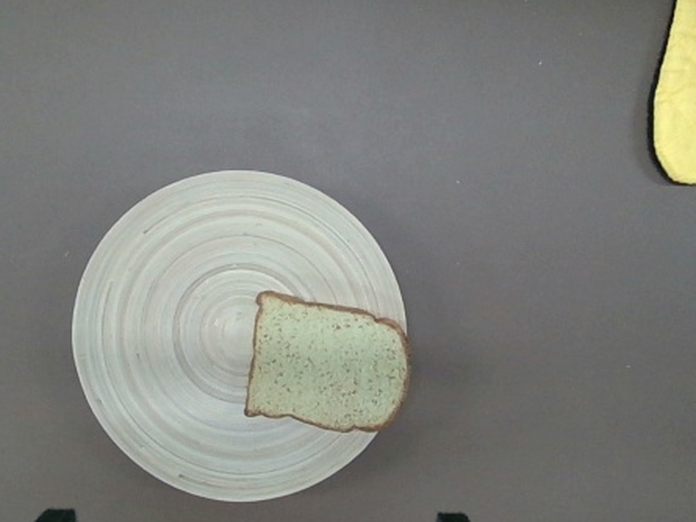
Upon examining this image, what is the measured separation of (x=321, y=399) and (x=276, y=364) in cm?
5.1

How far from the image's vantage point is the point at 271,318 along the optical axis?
537 mm

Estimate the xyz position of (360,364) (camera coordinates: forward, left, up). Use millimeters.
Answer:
(530, -10, -91)

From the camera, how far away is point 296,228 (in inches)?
21.51

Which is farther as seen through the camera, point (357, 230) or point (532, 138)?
point (532, 138)

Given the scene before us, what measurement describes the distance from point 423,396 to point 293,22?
1.215 ft

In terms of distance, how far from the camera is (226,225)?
21.40 inches

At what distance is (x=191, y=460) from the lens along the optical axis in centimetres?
55.3

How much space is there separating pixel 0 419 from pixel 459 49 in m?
0.562

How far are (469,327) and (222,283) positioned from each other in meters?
0.239

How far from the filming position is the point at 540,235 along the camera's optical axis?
588mm

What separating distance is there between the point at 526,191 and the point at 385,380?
22.2cm

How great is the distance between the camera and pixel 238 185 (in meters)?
0.536

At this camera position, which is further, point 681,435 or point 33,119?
point 681,435

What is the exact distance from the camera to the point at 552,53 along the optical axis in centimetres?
57.8

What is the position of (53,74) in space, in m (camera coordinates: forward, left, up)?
(0.544, 0.270, 0.172)

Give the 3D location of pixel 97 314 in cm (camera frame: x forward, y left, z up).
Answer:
(52.9, 22.6, -4.9)

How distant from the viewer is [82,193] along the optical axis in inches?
21.83

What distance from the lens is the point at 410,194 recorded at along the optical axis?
0.578m

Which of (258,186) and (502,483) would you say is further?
(502,483)

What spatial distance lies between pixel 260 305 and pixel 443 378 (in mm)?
193
